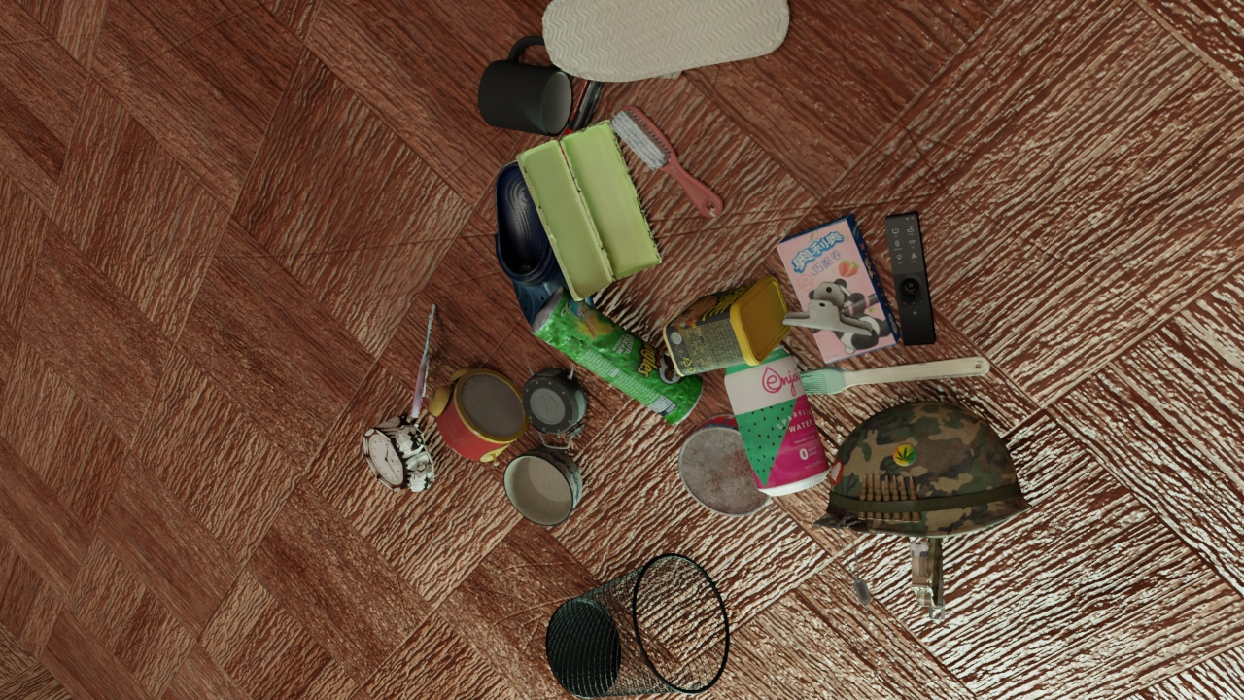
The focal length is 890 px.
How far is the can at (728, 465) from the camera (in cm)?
115.4
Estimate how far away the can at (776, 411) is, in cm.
106.0
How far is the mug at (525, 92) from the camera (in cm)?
106.8
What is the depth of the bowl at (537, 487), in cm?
129.2
